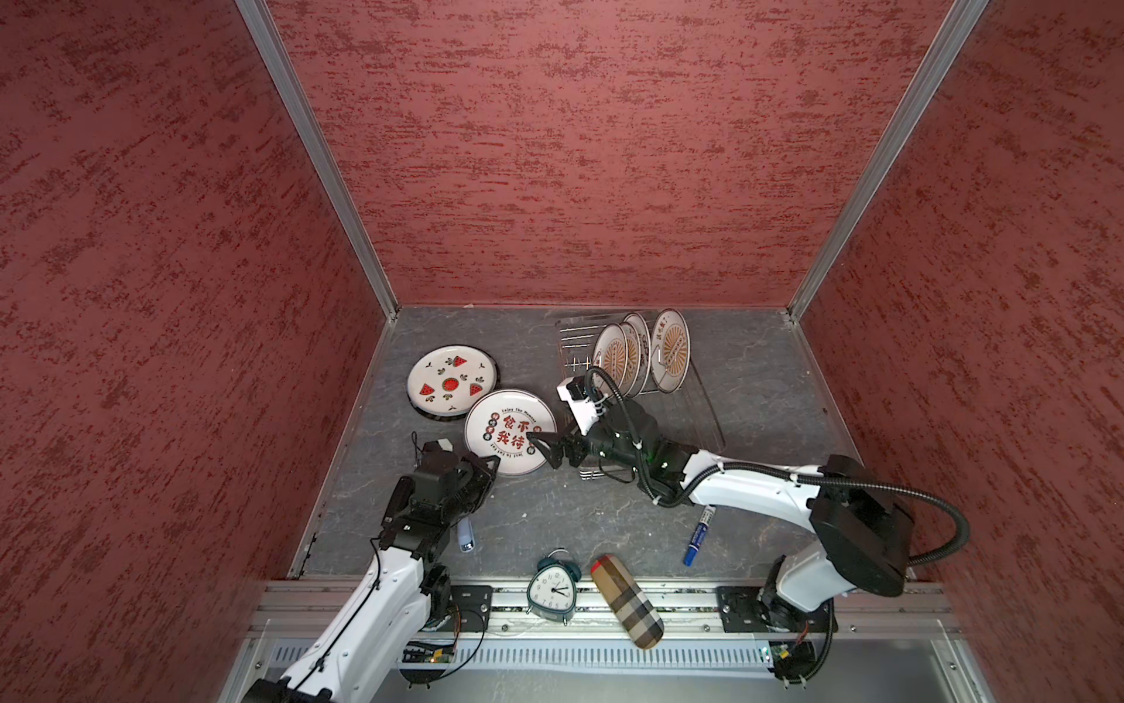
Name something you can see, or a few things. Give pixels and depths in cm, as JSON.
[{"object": "white plate red dots", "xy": [632, 318], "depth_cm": 101.5}, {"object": "black rectangular block", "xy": [391, 521], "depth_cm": 64.3}, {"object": "plaid cylindrical case", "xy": [646, 629], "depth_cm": 70.5}]
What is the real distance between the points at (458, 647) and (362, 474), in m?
0.405
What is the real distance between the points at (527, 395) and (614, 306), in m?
0.460
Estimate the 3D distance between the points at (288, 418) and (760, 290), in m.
1.218
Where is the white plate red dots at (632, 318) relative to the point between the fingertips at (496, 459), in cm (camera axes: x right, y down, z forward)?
29.6, -29.6, 15.6
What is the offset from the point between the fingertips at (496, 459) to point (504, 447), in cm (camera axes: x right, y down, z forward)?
1.3, -1.9, 2.2
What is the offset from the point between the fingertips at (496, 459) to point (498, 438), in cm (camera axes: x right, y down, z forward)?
-0.1, -3.7, 2.6
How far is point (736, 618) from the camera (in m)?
0.742
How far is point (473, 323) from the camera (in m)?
1.217
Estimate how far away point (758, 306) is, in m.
1.278
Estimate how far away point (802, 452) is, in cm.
96.5
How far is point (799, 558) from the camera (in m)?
0.609
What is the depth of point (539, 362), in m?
1.118
